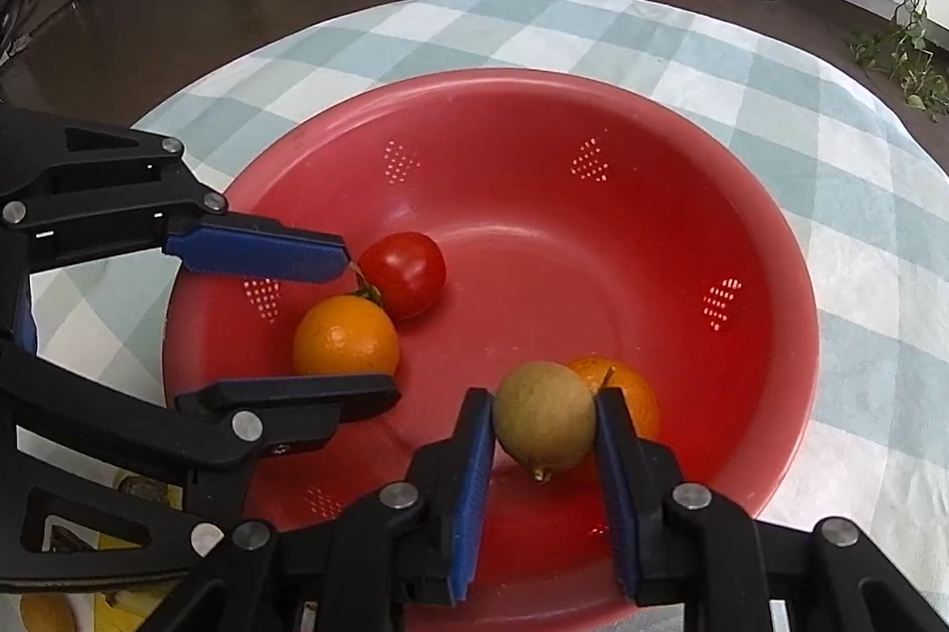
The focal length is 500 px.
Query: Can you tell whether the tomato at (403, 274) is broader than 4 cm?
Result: No
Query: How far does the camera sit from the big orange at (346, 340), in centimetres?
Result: 14.4 cm
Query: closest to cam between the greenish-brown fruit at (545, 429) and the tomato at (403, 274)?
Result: The greenish-brown fruit
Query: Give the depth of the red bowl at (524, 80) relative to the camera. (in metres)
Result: 0.190 m
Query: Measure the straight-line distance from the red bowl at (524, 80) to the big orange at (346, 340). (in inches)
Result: 4.8 in
